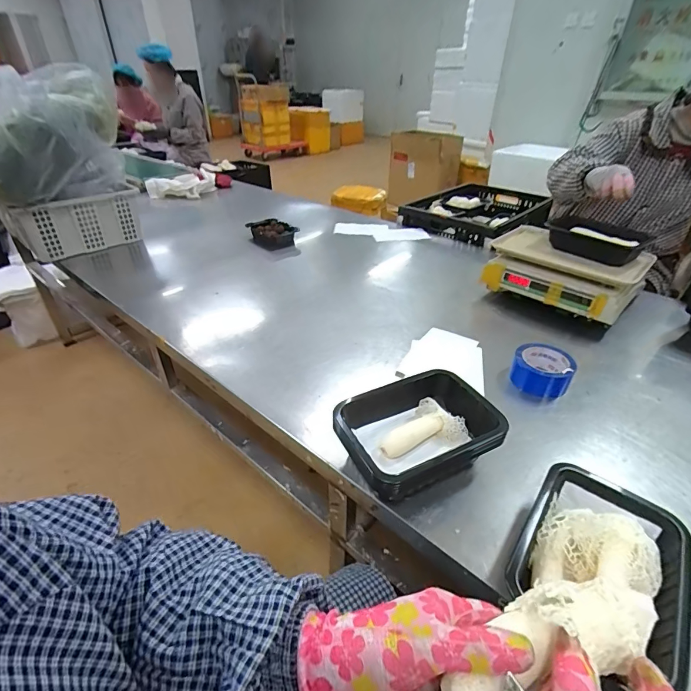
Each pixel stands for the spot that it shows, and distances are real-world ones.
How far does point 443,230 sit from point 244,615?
139.5 cm

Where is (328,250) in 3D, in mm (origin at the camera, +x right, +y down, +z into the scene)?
(-56, -318, 1304)

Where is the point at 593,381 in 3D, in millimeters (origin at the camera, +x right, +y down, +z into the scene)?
(501, 72, 785)

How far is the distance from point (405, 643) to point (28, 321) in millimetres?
2073

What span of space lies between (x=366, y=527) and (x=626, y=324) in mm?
814

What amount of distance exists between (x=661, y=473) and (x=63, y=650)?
0.74 metres

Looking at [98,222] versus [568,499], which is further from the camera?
[98,222]

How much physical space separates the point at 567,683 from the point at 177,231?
148.3 cm

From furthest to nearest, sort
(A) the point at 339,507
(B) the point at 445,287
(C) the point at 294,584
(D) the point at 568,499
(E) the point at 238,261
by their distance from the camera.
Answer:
(E) the point at 238,261, (B) the point at 445,287, (A) the point at 339,507, (D) the point at 568,499, (C) the point at 294,584

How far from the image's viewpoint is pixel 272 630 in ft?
0.78

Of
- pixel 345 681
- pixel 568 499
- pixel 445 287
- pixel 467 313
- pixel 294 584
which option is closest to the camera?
pixel 345 681

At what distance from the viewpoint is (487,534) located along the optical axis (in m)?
0.50

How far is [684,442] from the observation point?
650mm

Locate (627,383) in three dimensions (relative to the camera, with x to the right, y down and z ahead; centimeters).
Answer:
(56.5, 7.6, 77.9)

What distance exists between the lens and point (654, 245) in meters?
1.31

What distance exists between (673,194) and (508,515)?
126.1cm

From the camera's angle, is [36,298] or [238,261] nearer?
[238,261]

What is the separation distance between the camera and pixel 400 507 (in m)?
0.53

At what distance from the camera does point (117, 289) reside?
1279 millimetres

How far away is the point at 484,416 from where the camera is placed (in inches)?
21.98

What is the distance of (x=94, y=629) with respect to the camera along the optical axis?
0.23 m

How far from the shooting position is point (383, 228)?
1453 millimetres

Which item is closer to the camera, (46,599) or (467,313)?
(46,599)
